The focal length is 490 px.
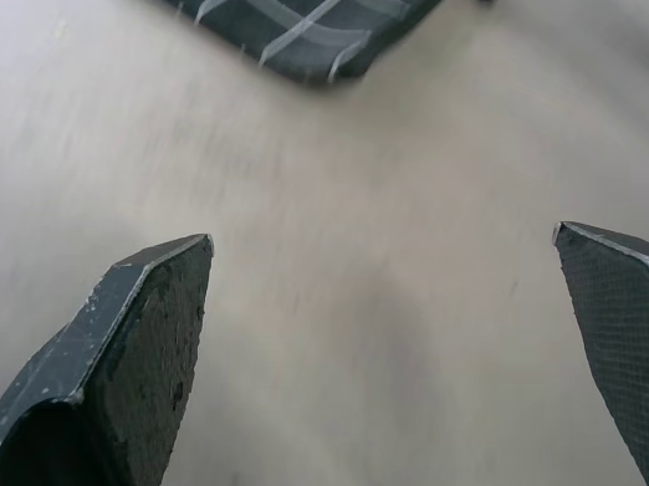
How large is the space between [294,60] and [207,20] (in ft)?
0.130

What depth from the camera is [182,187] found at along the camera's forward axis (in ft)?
0.501

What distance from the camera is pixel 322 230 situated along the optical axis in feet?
0.520

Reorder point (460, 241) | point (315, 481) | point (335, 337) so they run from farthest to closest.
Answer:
point (460, 241) → point (335, 337) → point (315, 481)

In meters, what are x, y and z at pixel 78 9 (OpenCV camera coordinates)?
(-0.092, -0.088, 0.182)

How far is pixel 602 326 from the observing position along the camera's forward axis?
8.2 cm

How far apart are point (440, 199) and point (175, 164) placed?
9.3 centimetres

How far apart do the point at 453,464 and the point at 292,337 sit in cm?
5.3

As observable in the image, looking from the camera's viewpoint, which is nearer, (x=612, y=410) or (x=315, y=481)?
(x=612, y=410)

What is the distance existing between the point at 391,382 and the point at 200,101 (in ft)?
0.382

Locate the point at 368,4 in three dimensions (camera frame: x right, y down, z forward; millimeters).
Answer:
(21, -113, 227)

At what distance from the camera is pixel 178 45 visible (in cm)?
18.8

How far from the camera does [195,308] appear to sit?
3.53 inches

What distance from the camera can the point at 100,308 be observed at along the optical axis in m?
0.065

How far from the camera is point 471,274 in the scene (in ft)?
0.531

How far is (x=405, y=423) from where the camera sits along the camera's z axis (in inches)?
5.15

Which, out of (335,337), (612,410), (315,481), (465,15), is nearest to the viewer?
(612,410)

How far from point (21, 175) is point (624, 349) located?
0.492ft

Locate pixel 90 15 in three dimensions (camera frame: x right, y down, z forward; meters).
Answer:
(-0.088, -0.086, 0.182)

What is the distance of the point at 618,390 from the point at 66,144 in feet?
0.504

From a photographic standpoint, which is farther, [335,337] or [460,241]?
[460,241]

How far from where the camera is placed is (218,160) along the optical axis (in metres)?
0.163
